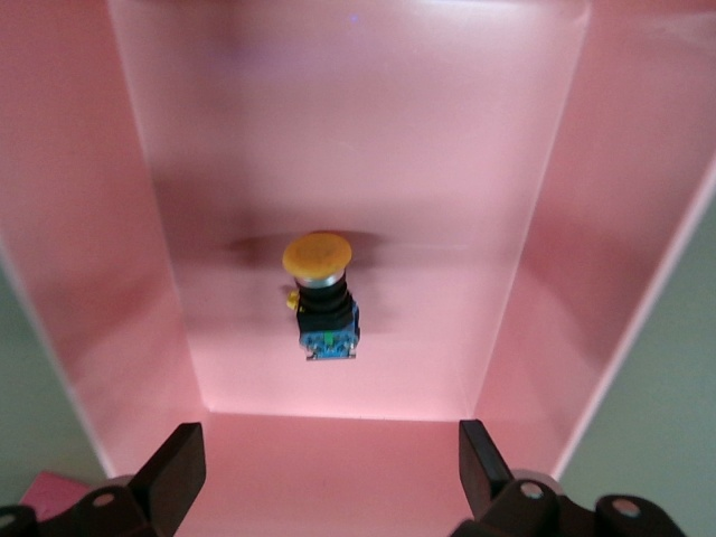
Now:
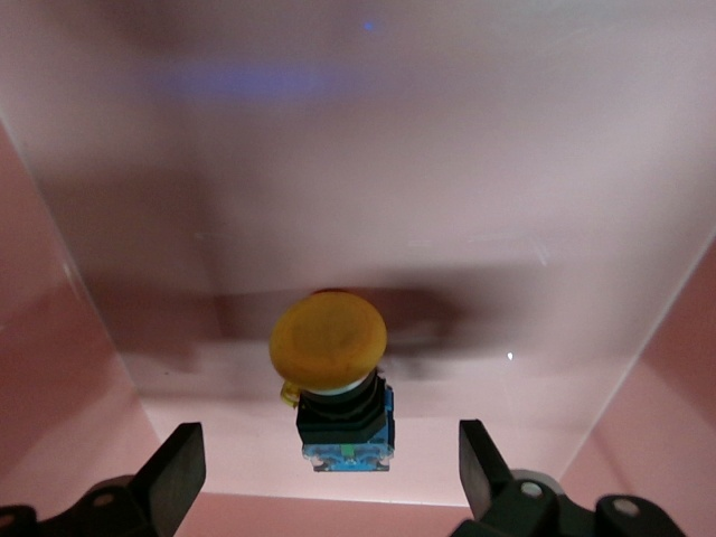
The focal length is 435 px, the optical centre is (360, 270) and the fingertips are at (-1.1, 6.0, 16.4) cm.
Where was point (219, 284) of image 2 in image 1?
[250, 228]
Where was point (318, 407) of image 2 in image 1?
[310, 301]
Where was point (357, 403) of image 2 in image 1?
[335, 298]
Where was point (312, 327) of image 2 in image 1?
[308, 248]
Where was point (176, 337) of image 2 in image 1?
[216, 270]
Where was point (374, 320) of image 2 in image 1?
[345, 244]
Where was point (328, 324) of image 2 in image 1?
[318, 246]
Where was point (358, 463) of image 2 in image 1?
[335, 351]
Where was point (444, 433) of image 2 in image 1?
[396, 346]
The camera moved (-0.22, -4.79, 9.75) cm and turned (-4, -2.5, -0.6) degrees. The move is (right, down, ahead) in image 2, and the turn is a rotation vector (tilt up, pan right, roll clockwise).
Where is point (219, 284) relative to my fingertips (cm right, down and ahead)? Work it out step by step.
In image 1: (250, 228)
Lens distortion: small
Without the rotation = (250, 228) rotated by (4, 2.5, 0.6) degrees = (270, 197)
Shift in y = 197 - 284 = -87 px
Pixels from centre = 197 - 270 = -73 px
Depth = (focal length × move down - pixels from centre × move ahead) / shift = (435 × (-4.79) - (-73) × 9.75) / (-87) = (-2083.65 - (-711.75)) / (-87) = -1371.9 / (-87) = 15.8 cm
Right of the camera = (x - centre x) × depth / focal length = (219 - 360) × 15.8 / 435 = -5.1 cm
Down from the camera = (y - centre y) × depth / focal length = (284 - 270) × 15.8 / 435 = 0.5 cm
Offset = (right, down, depth) - fingertips = (-5.1, 0.5, 15.8) - (-1.1, 6.0, 16.4) = (-4.0, -5.5, -0.6) cm
Between the fingers? no
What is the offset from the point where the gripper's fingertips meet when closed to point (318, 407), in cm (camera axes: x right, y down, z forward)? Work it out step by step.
In image 1: (310, 301)
Lens distortion: small
Without the rotation = (310, 301) rotated by (4, 2.5, 0.6) degrees = (329, 270)
Shift in y = 270 - 407 = -137 px
Pixels from centre = 270 - 270 = 0 px
Depth = (focal length × move down - pixels from centre × move ahead) / shift = (435 × (-4.79) - 0 × 9.75) / (-137) = (-2083.65 - 0) / (-137) = -2083.65 / (-137) = 15.2 cm
Right of the camera = (x - centre x) × depth / focal length = (318 - 360) × 15.2 / 435 = -1.5 cm
Down from the camera = (y - centre y) × depth / focal length = (407 - 270) × 15.2 / 435 = 4.8 cm
Offset = (right, down, depth) - fingertips = (-1.5, 4.8, 15.2) - (-1.1, 6.0, 16.4) = (-0.4, -1.2, -1.2) cm
Between the fingers? maybe
